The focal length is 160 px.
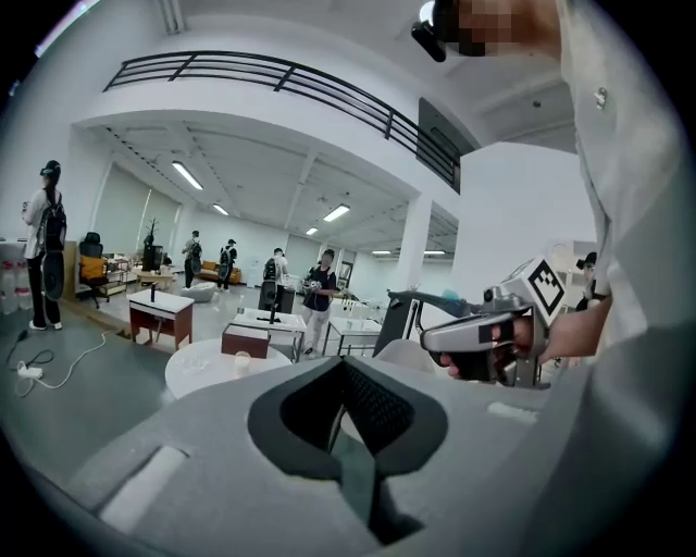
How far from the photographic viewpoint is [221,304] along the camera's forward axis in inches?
139.33

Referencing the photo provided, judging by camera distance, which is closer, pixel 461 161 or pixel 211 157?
pixel 211 157

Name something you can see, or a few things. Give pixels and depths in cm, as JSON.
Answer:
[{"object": "small white container", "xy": [240, 362], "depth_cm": 47.5}]

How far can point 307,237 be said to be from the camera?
5518 mm

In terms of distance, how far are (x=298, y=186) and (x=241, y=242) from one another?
12.271ft

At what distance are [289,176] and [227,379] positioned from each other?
10.592 feet

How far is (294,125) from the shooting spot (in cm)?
126.2

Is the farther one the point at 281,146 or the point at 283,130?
the point at 281,146

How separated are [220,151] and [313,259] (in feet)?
13.362

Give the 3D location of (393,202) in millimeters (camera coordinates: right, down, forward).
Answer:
(971, -1422, 3002)

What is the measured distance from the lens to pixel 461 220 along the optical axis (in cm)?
234.4

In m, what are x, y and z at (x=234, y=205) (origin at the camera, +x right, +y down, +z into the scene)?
(-3.568, -2.287, 4.539)

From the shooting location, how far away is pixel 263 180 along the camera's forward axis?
292.7 cm

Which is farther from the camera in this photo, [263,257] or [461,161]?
[263,257]

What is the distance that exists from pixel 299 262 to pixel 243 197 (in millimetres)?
2691

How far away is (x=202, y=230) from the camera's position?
15.107 ft

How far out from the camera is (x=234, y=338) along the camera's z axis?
23.80 inches

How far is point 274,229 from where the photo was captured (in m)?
5.487
